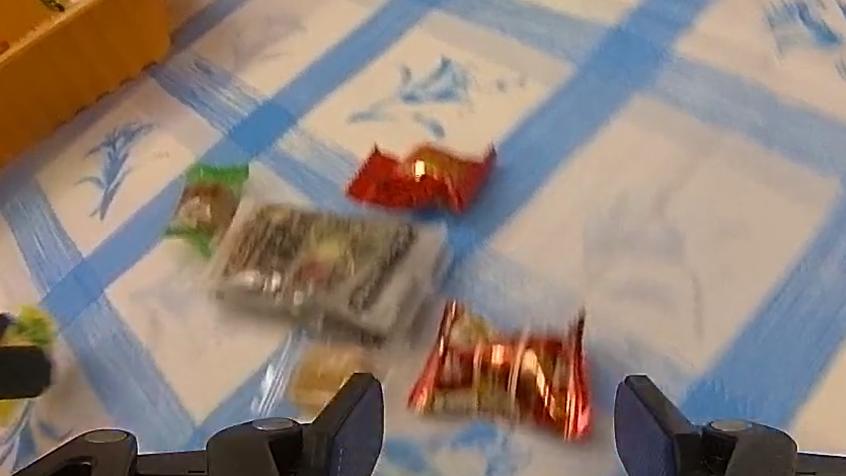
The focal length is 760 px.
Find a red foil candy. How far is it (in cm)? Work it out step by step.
Position in the image: (430, 179)
Edges: (355, 176), (486, 180)
Span in the image = sqrt((486 - 355)^2 + (180 - 176)^2) = 131 px
Actual span: about 4.7 cm
Distance from the camera = focal length * actual span / span in the image = 760 * 4.7 / 131 = 27.3 cm
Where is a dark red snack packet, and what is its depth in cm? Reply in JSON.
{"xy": [480, 371], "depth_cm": 21.2}
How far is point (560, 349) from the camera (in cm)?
20.9
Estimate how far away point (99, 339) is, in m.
0.270
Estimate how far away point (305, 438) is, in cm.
9.7
